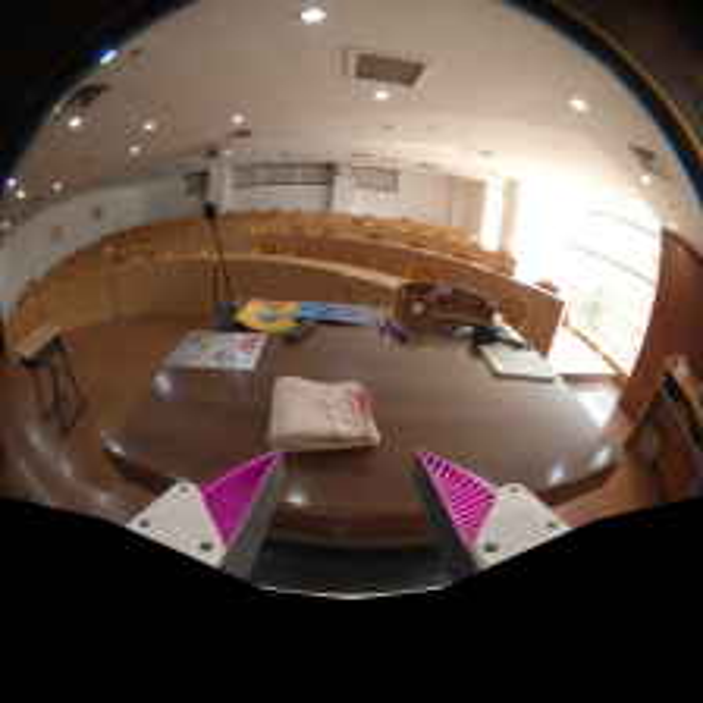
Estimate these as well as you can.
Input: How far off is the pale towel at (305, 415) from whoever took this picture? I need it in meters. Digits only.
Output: 0.474
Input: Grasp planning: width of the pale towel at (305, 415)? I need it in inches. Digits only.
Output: 7.1
